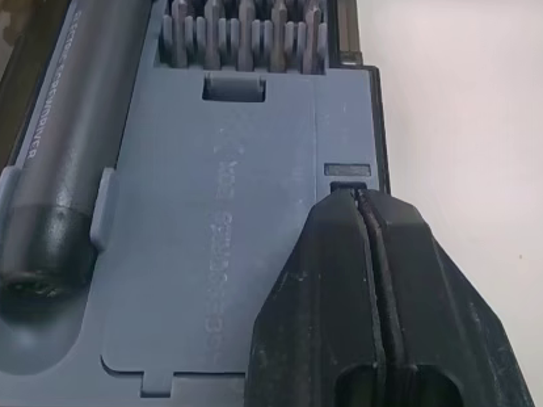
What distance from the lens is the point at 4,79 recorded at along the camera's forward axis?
12.6cm

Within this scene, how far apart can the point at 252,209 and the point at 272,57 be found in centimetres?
4.3

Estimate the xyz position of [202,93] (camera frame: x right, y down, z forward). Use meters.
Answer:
(-0.016, -0.026, 0.123)

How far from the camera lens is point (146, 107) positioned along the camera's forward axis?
0.12 m

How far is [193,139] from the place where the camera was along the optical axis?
0.12 meters

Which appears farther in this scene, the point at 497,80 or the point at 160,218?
the point at 497,80

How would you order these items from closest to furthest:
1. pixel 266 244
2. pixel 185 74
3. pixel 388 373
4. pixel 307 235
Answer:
pixel 388 373
pixel 307 235
pixel 266 244
pixel 185 74

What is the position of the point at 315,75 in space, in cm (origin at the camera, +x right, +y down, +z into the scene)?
(1.1, -3.1, 12.4)

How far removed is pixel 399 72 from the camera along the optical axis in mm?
137

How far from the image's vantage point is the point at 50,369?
0.10m

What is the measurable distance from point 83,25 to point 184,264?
0.06 meters

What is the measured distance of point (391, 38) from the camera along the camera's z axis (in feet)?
0.47

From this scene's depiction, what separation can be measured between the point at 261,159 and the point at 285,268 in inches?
1.54

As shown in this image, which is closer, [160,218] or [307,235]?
[307,235]

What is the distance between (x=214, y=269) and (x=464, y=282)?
50 millimetres

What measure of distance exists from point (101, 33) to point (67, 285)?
2.26 inches

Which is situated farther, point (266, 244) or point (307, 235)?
point (266, 244)

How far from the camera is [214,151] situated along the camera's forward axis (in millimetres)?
114

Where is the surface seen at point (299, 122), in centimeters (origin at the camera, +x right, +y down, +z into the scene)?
(0.7, -1.8, 11.8)

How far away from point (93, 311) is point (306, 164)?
2.00 inches

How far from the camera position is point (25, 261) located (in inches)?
3.76

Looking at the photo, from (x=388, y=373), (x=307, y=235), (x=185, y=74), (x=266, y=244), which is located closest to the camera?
(x=388, y=373)

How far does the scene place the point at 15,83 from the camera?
4.93 inches
